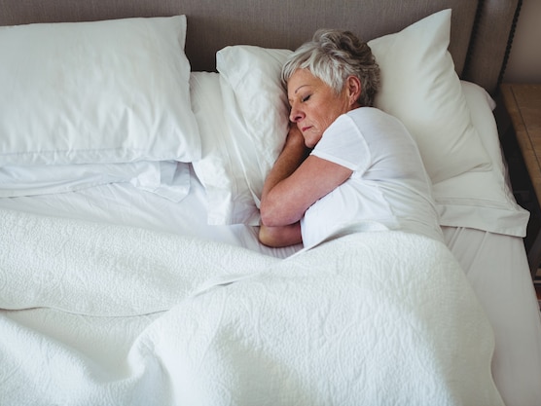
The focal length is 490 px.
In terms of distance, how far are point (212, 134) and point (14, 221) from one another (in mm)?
523

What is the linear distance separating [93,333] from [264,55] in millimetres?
867

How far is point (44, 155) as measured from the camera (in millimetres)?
1219

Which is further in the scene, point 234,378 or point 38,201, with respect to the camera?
point 38,201

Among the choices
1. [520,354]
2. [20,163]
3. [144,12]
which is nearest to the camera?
[520,354]

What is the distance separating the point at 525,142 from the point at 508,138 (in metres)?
0.30

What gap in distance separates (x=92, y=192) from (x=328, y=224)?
0.64 m

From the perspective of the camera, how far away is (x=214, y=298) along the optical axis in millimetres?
891

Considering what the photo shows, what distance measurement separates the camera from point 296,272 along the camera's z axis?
3.08 feet

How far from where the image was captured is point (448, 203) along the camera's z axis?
50.4 inches

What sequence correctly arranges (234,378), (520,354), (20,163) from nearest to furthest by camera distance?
1. (234,378)
2. (520,354)
3. (20,163)

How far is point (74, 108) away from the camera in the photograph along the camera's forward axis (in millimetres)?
1229

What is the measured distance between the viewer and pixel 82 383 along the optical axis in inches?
32.7

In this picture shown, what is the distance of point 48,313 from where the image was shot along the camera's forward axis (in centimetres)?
100

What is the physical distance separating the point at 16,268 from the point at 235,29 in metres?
0.92

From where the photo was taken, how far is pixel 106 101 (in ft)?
4.07

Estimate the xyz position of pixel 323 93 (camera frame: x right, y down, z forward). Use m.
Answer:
(0.14, -0.28, 1.26)

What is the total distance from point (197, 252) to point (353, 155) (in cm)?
41

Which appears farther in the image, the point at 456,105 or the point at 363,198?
the point at 456,105

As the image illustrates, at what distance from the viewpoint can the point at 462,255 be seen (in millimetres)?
1191

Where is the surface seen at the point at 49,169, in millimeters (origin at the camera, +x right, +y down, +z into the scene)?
(-572, -86, 1277)

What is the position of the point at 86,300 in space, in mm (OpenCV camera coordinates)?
(-374, 198, 1002)

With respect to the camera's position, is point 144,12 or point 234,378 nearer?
point 234,378
